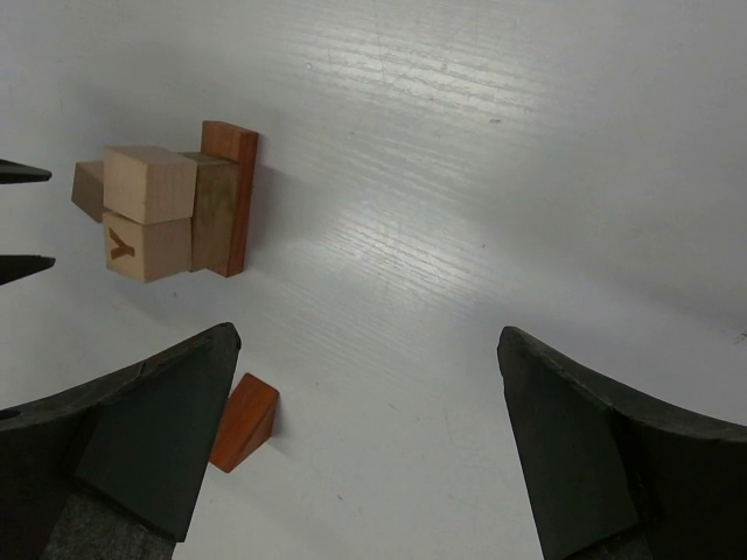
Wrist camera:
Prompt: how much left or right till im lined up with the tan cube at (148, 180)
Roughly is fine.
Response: left 10 cm

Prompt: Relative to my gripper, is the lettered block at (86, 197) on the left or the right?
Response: left

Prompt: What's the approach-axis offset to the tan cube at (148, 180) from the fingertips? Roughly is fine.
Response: approximately 8 cm

